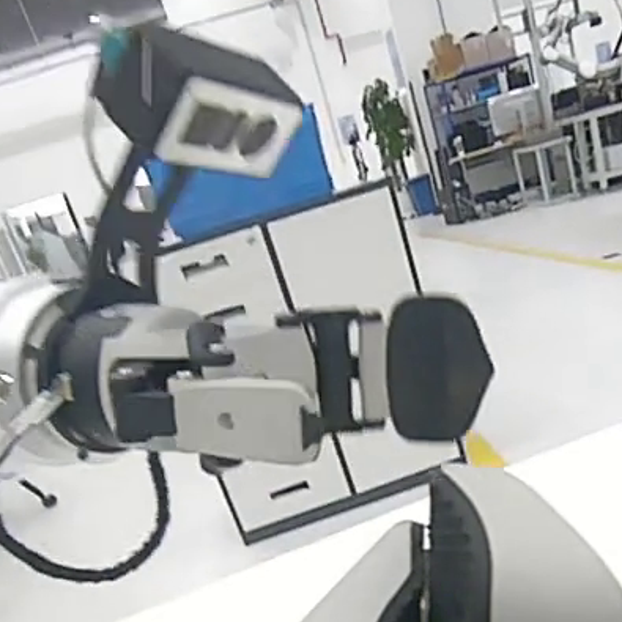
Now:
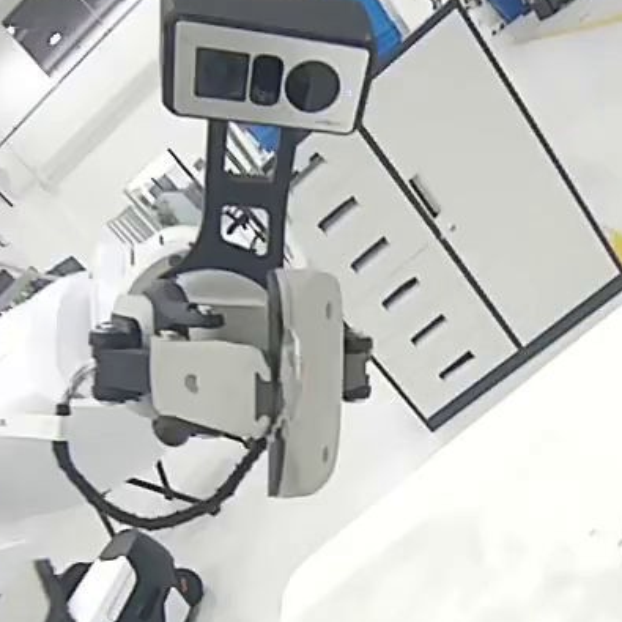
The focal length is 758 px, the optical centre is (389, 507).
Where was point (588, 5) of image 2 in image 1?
[489, 228]
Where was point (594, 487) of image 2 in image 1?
out of view
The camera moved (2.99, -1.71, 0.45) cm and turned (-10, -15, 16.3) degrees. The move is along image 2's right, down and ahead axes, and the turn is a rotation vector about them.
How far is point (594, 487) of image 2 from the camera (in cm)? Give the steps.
Same point in image 1: out of view, so can't triangulate
Depth by eye ~ 42.9 cm
